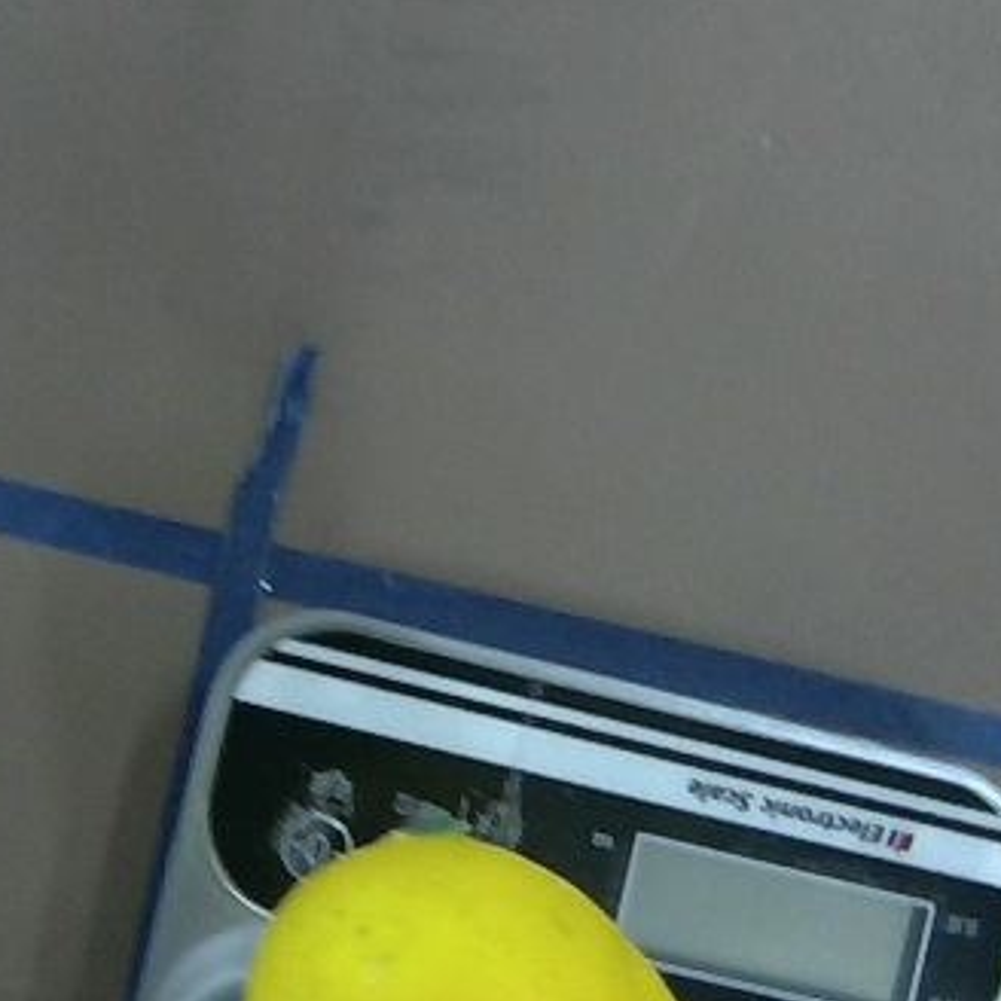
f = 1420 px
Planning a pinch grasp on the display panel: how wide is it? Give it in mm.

20

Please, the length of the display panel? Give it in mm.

51

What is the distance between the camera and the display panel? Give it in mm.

233

